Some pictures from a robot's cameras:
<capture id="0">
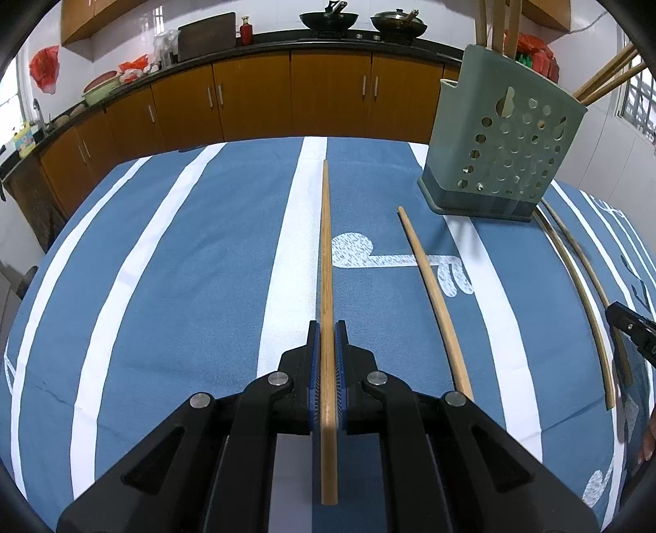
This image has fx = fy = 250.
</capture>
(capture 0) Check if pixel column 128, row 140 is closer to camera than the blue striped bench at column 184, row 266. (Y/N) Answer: N.
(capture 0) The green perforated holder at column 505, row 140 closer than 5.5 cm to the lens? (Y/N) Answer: N.
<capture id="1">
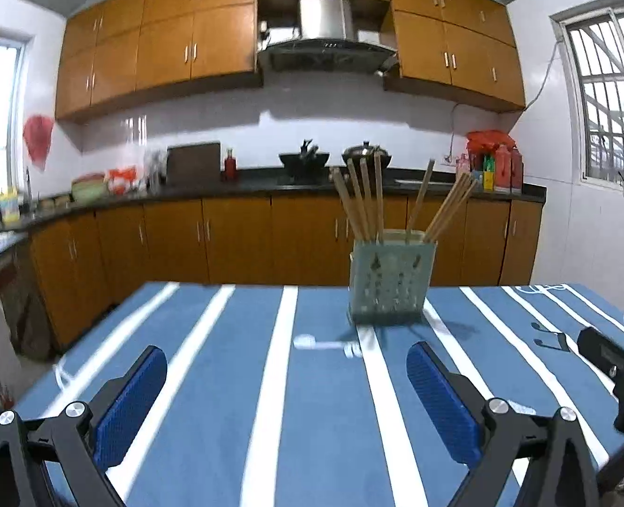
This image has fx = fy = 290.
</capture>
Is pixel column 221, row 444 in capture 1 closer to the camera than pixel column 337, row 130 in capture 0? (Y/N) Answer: Y.
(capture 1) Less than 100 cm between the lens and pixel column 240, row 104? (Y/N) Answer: N.
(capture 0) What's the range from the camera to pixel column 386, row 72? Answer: 92.4 cm.
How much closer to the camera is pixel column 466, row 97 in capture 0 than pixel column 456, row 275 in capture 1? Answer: 158.7 cm.
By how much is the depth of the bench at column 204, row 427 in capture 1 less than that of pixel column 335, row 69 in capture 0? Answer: 66.8 cm.
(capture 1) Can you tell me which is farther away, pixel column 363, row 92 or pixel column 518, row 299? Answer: Pixel column 363, row 92.
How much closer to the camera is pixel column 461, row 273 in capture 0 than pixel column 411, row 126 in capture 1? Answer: 179.8 cm.
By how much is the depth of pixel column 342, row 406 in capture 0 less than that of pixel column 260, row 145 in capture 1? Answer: 186.9 cm.
